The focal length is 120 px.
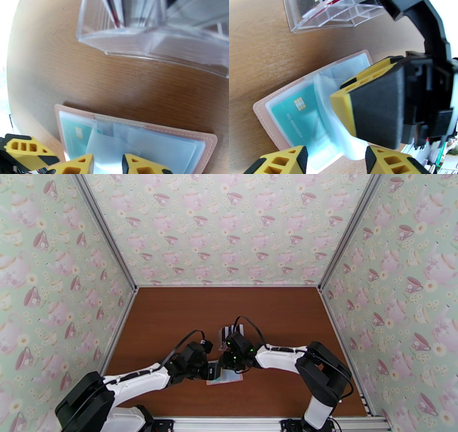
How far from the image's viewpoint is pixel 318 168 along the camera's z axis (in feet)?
0.397

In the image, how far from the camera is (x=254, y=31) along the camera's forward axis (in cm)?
8.7

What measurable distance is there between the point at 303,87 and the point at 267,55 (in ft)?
0.161

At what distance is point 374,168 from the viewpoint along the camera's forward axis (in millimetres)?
66

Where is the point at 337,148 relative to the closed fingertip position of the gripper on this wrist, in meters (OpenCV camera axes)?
(-0.003, 0.022, 0.043)

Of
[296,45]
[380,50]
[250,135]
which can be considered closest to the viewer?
[250,135]

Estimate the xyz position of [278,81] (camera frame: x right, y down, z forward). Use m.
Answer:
(-0.056, -0.009, 0.104)

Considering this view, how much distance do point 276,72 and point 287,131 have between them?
58 mm

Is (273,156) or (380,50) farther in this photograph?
(380,50)

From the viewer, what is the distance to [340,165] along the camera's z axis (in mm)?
139

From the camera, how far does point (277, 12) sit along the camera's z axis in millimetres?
98

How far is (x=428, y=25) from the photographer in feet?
0.177

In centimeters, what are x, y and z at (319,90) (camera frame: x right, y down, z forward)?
(-1.8, 0.0, 11.8)

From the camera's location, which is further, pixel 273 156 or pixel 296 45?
pixel 296 45

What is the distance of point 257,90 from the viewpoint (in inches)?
3.65

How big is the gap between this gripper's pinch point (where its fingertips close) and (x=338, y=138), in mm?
35

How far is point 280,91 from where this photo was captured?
0.103 m

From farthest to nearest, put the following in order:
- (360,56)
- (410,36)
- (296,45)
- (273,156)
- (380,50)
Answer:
(410,36) → (380,50) → (360,56) → (296,45) → (273,156)

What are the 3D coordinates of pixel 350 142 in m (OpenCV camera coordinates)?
(0.014, 0.057, 0.121)

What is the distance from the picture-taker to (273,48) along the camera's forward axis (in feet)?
0.329

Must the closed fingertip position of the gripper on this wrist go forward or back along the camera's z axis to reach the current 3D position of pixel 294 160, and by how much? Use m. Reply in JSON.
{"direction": "back", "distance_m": 0.026}

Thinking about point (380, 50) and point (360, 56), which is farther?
point (380, 50)

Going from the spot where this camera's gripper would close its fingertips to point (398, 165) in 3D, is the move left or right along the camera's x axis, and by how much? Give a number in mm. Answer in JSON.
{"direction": "right", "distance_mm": 34}

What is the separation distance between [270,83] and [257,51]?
0.117 ft

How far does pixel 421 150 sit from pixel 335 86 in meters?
0.459

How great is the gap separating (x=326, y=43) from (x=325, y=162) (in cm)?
14.1

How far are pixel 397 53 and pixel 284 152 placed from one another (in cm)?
24.0
